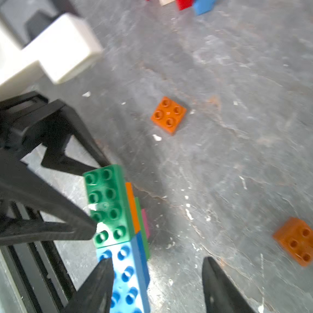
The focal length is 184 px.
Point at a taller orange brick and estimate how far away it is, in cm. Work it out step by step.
Position in the image: (299, 241)
Edges: (288, 252), (311, 229)
Span in the image = √((311 − 288)² + (252 − 229)²) = 33 px
Physical span ≈ 3.2 cm
Depth = focal length × physical span ÷ span in the image = 184 × 3.2 ÷ 33 = 17.8 cm
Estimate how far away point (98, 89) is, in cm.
25.6
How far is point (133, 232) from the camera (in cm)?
16.6
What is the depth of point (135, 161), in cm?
24.0
